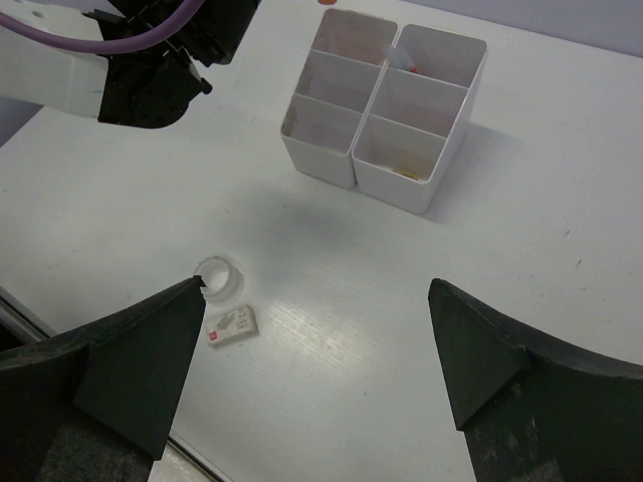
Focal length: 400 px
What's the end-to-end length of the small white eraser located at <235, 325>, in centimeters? 5.6 centimeters
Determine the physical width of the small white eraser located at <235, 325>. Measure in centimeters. 3.1 centimeters
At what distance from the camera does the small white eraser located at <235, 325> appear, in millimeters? 432 millimeters
